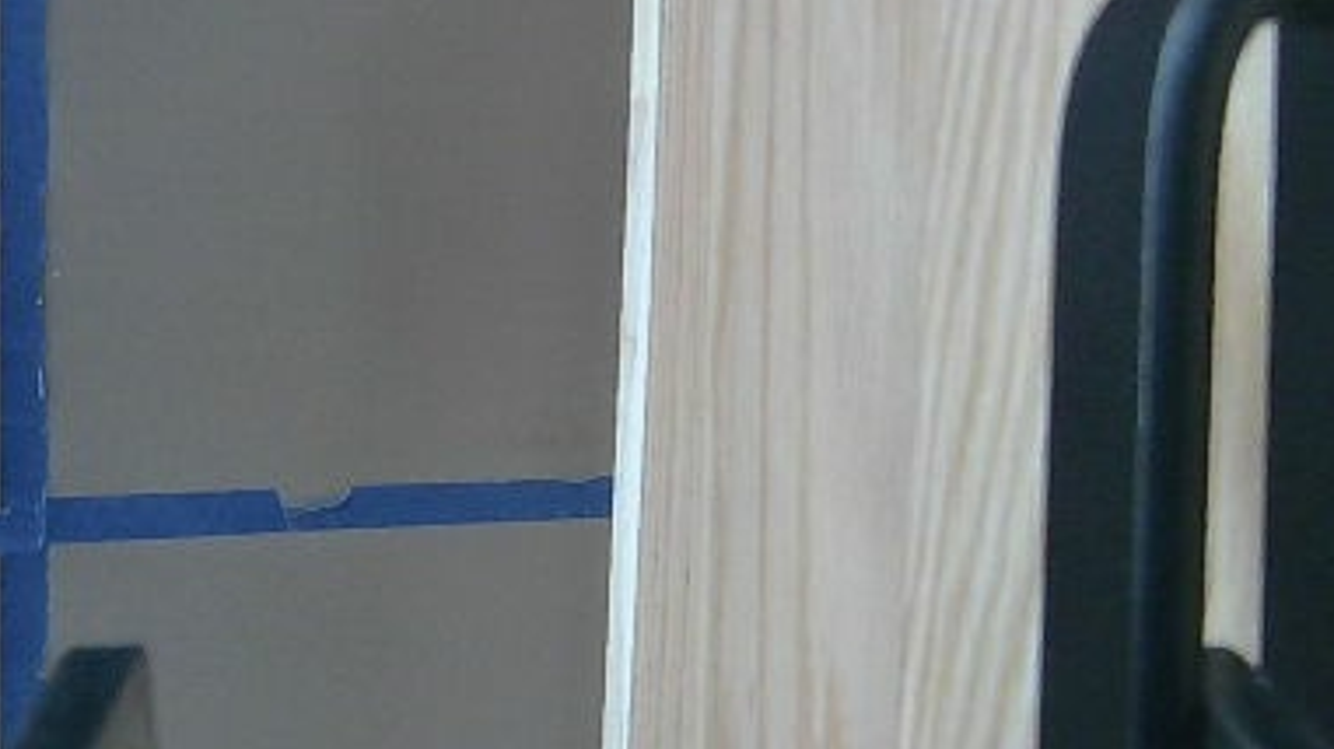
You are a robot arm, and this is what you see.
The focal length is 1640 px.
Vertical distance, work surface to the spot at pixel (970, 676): 14.9 centimeters
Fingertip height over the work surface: 21.1 centimeters
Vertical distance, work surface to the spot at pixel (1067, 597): 23.9 centimeters
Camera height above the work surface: 35.7 centimeters
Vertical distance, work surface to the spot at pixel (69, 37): 0.0 centimeters
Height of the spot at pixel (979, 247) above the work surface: 14.6 centimeters
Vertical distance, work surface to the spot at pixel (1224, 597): 21.7 centimeters
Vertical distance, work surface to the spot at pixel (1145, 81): 24.1 centimeters
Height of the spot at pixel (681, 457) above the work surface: 3.9 centimeters
